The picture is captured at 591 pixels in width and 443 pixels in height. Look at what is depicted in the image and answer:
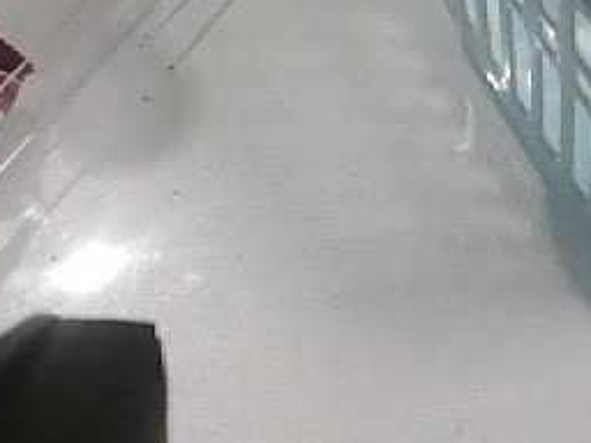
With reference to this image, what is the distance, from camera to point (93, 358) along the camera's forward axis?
10.9cm

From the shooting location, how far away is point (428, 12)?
441mm

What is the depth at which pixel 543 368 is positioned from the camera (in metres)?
0.36

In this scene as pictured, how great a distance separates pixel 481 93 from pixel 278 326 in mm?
117

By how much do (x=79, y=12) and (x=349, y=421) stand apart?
0.667 feet

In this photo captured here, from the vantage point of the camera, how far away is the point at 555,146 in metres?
0.37

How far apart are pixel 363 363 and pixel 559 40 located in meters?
0.13

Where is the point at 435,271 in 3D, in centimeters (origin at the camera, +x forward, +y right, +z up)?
(38.6, 4.7, -1.7)

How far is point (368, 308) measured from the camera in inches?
15.05

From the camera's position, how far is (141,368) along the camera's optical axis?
0.362 ft

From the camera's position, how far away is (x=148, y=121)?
43.1 centimetres

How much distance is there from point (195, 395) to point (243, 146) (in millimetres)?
96

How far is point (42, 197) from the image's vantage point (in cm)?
41.9

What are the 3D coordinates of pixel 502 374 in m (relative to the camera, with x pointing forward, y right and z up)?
(0.365, 0.067, -0.050)

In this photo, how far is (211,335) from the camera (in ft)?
1.26

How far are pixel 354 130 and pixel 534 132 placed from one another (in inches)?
2.81

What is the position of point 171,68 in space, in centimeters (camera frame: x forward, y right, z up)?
(44.3, -4.7, 5.9)
